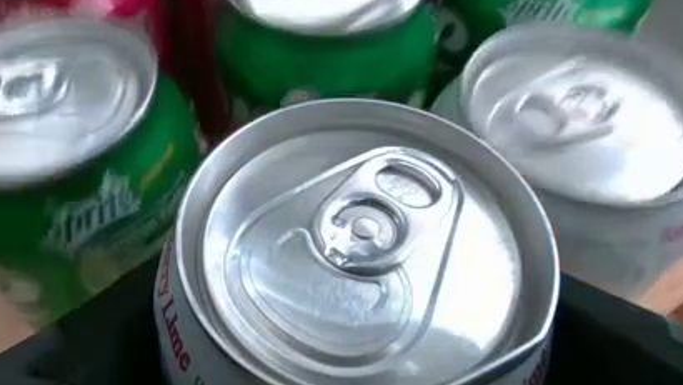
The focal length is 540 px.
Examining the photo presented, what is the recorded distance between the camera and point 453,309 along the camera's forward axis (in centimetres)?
7.6

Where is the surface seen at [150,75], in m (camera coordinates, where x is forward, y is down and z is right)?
(0.121, -0.027, -0.044)

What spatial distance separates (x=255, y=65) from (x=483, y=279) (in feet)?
0.284

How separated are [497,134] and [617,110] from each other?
29 millimetres

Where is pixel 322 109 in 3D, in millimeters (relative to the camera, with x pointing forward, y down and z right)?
(94, -14, -3)

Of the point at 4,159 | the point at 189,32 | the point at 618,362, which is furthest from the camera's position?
the point at 189,32

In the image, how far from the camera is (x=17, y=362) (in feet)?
0.199

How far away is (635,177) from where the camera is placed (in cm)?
11.3

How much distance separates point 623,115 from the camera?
0.123 m

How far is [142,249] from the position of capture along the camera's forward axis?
0.406 ft

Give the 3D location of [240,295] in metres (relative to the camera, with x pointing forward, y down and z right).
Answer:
(0.073, 0.014, -0.014)

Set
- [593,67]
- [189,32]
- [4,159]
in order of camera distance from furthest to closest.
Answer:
[189,32], [593,67], [4,159]

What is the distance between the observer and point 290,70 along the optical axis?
13.6cm

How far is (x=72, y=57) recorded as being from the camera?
0.123m

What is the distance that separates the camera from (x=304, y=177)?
0.087m

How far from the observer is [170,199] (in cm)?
12.4

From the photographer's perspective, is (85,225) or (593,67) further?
(593,67)

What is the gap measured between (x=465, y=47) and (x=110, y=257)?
0.415 feet

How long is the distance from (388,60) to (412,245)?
7.2 cm

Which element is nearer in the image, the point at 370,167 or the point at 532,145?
the point at 370,167

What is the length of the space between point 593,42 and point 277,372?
114 millimetres

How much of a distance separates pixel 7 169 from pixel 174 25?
11.2cm

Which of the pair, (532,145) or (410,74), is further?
(410,74)
